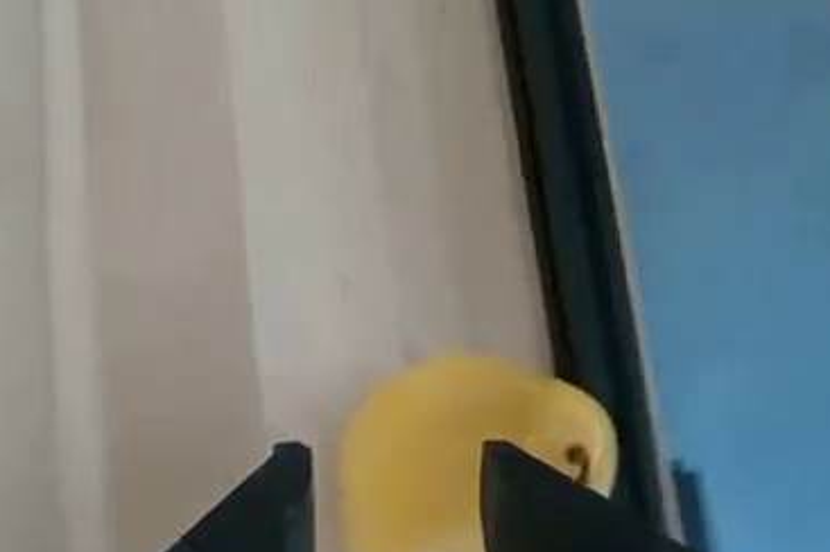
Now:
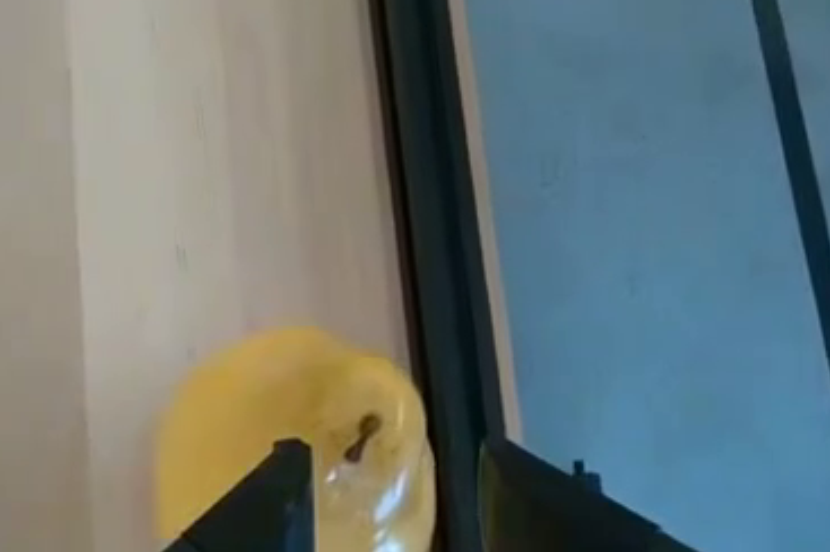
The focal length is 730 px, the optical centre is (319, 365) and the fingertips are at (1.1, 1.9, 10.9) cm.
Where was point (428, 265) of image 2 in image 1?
[572, 282]
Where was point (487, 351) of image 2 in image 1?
[633, 366]
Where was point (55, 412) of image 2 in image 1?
[237, 438]
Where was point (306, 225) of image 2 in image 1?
[453, 248]
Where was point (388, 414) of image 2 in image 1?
[590, 445]
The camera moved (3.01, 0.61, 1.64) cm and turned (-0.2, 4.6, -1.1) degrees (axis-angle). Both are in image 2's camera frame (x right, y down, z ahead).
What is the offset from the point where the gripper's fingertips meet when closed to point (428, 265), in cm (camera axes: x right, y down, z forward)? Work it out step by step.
In image 1: (572, 282)
Lens distortion: small
With the camera's turn undone = (572, 282) rotated by (0.2, -4.6, 1.1) degrees = (510, 286)
Shift in x = 510 - 428 = 82 px
Pixels from centre = 510 - 319 = 191 px
Depth = (focal length * move right - pixels from centre * move ahead) / shift = (730 * 3.01 - 191 * 1.64) / 82 = (2197.3 - 313.24) / 82 = 1884.06 / 82 = 23.0 cm
Right of the camera = (x - centre x) * depth / focal length = (428 - 319) * 23.0 / 730 = 3.4 cm
Down from the camera = (y - centre y) * depth / focal length = (265 - 365) * 23.0 / 730 = -3.2 cm
Offset = (right, down, depth) - fingertips = (3.4, -3.2, 23.0) - (1.1, 1.9, 10.9) = (2.3, -5.1, 12.1) cm
Between the fingers? no
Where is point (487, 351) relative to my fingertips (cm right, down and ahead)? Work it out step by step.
In image 1: (633, 366)
Lens distortion: small
With the camera's turn undone = (633, 366) rotated by (0.2, -4.6, 1.1) degrees = (566, 369)
Shift in x = 566 - 487 = 79 px
Pixels from centre = 566 - 319 = 247 px
Depth = (focal length * move right - pixels from centre * move ahead) / shift = (730 * 3.01 - 247 * 1.64) / 79 = (2197.3 - 405.08) / 79 = 1792.22 / 79 = 22.7 cm
Right of the camera = (x - centre x) * depth / focal length = (487 - 319) * 22.7 / 730 = 5.2 cm
Down from the camera = (y - centre y) * depth / focal length = (351 - 365) * 22.7 / 730 = -0.4 cm
Offset = (right, down, depth) - fingertips = (5.2, -0.4, 22.7) - (1.1, 1.9, 10.9) = (4.1, -2.3, 11.8) cm
Between the fingers? no
